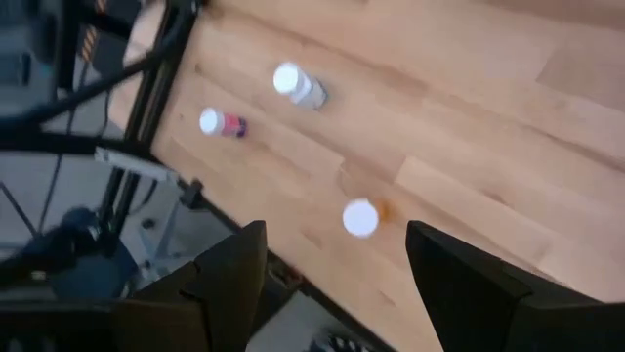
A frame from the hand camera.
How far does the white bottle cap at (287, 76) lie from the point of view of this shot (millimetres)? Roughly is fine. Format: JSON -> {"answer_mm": 421}
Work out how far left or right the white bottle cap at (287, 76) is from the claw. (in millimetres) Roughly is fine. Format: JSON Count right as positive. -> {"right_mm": -41}
